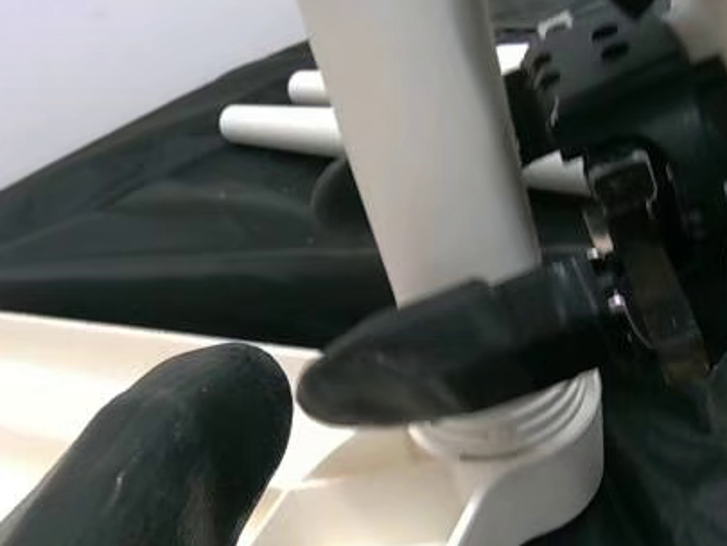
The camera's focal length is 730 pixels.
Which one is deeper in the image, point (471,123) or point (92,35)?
Point (92,35).
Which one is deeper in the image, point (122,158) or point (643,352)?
Point (122,158).
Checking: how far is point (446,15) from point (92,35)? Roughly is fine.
54 centimeters.
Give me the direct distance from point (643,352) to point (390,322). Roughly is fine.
5 centimeters.
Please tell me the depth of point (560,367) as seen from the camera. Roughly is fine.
13 centimeters.
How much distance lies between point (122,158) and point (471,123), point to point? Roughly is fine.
49 centimeters.
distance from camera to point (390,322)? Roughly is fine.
14 centimeters.
